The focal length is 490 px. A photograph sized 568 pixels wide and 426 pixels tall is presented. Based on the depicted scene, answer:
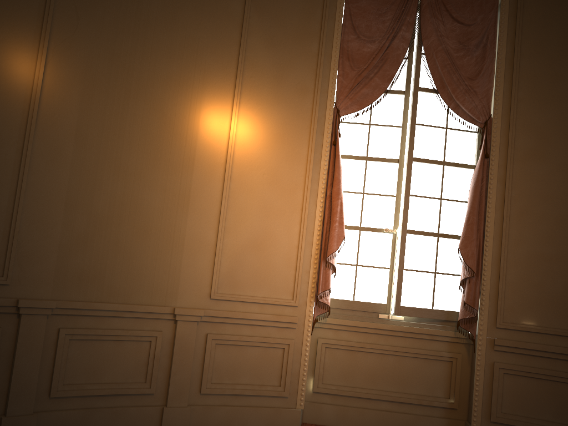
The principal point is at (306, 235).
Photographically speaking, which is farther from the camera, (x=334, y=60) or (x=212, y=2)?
(x=334, y=60)

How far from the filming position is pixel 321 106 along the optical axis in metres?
4.11

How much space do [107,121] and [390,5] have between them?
2.55 meters

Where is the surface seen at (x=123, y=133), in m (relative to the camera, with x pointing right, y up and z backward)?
(-1.31, 0.73, -3.51)

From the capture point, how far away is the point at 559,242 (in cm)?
375

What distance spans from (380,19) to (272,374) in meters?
3.10

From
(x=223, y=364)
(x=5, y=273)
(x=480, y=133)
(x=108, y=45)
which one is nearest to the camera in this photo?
(x=5, y=273)

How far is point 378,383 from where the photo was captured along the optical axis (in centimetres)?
414

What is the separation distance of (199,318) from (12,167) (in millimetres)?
1585

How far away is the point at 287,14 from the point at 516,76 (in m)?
1.95

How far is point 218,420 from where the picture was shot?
3.71 meters

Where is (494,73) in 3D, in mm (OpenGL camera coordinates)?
(1559, 1347, -4084)

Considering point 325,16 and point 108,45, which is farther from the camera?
point 325,16

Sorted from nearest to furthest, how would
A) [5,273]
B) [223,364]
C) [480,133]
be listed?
[5,273]
[223,364]
[480,133]

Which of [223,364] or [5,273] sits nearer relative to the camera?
[5,273]

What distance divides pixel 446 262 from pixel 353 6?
232 cm

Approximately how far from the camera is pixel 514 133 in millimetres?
3944

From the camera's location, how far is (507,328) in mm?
3808

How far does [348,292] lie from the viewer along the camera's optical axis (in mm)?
4227

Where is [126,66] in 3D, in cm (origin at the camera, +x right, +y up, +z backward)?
(-129, 121, -352)

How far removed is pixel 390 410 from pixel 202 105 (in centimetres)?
290

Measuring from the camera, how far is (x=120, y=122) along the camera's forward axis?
11.5 feet

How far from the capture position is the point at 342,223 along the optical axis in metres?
3.91
